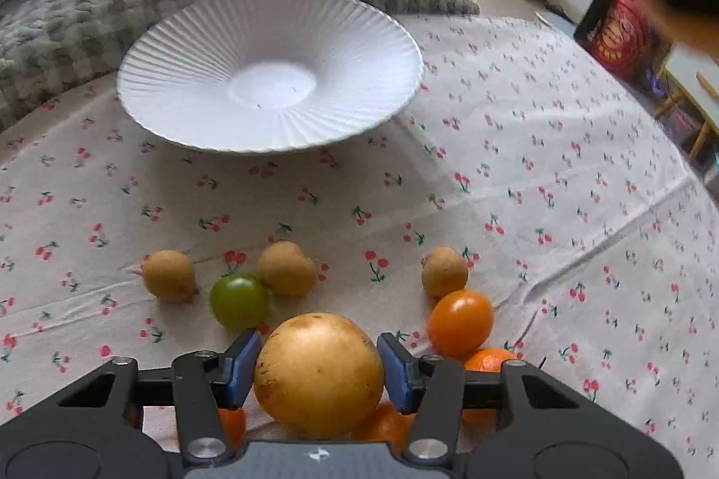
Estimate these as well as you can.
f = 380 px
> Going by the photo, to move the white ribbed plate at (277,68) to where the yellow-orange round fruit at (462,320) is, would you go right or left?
right
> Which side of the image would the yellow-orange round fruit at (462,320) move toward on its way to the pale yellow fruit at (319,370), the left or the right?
left
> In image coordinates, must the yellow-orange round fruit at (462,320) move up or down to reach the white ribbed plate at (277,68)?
up
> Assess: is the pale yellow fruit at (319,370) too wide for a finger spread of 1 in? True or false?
true
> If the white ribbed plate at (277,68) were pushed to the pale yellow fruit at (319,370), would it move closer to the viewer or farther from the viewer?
closer
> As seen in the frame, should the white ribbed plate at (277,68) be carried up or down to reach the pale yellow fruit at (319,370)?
down
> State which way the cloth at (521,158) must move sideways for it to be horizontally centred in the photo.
left
